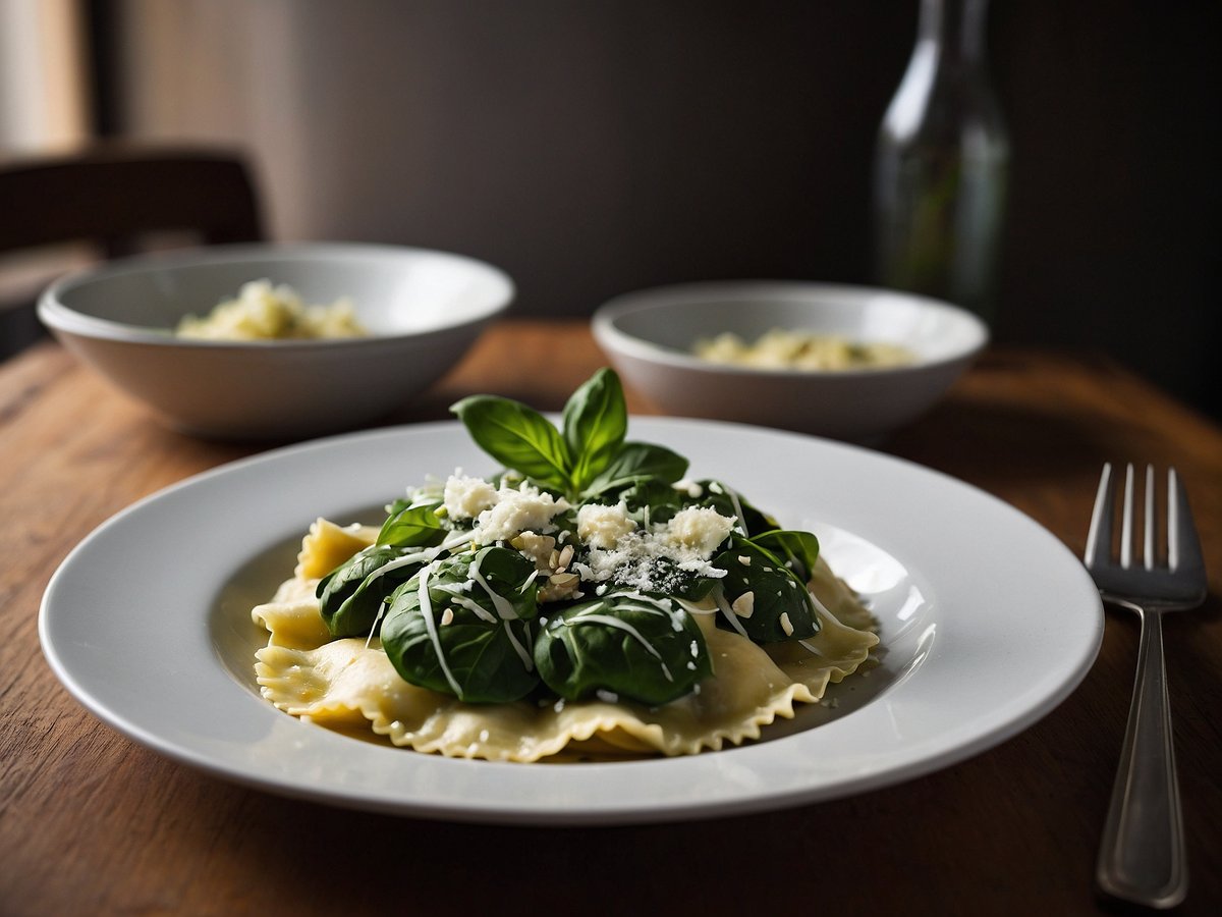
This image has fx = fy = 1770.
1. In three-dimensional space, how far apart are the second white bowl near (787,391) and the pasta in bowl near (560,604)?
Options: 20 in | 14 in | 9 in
9 in
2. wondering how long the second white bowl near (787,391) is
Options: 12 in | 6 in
6 in
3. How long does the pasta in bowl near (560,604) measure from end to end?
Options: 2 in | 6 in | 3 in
6 in
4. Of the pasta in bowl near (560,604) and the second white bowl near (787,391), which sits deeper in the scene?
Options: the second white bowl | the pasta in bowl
the second white bowl
